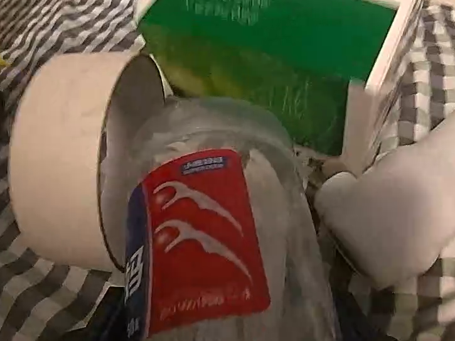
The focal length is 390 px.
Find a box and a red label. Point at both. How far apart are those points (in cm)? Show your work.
Box: at (295, 22), depth ≈ 11.3 cm
Red label: at (205, 269), depth ≈ 8.8 cm
Offset across the image ≈ 7.6 cm
Depth offset = 11.3 − 8.8 = 2.5 cm
Total distance = √(offset across the image² + depth offset²) = √(7.6² + 2.5²) = 8.0 cm
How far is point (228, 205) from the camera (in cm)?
9.7
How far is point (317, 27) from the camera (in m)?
0.110
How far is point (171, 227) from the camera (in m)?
0.096
